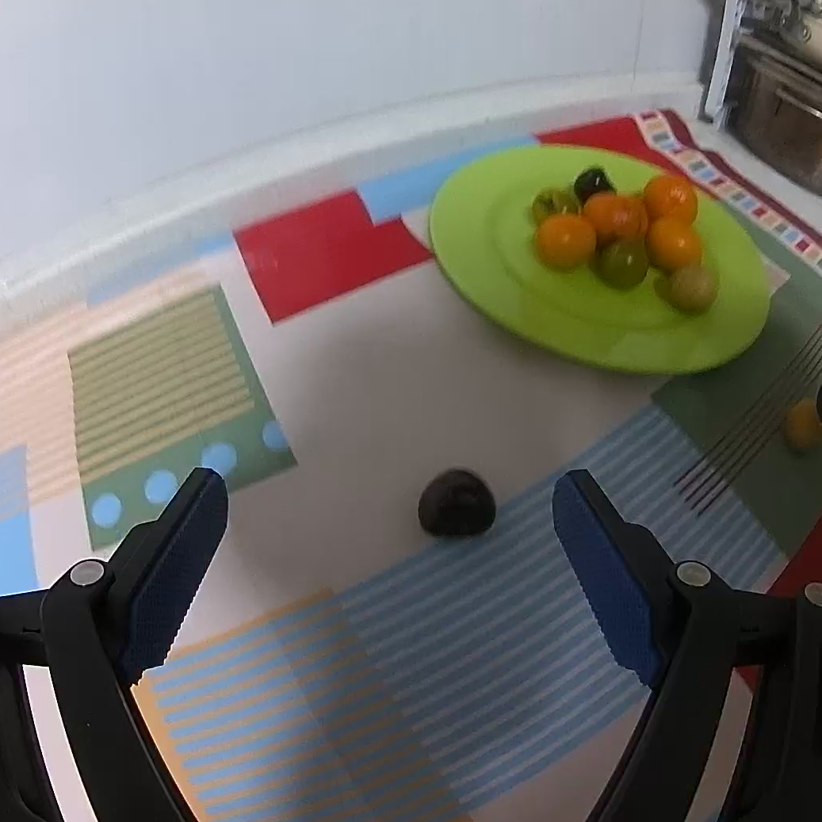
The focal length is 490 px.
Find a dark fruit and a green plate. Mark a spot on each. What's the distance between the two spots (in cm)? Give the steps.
Dark fruit: at (455, 506), depth ≈ 16.5 cm
Green plate: at (481, 223), depth ≈ 28.8 cm
Offset in the image plane ≈ 13.6 cm
Depth offset = 28.8 − 16.5 = 12.3 cm
Distance = √(offset in the image plane² + depth offset²) = √(13.6² + 12.3²) = 18.3 cm
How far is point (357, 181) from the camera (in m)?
0.314
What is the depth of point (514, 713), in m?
0.130
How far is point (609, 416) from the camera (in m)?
0.207
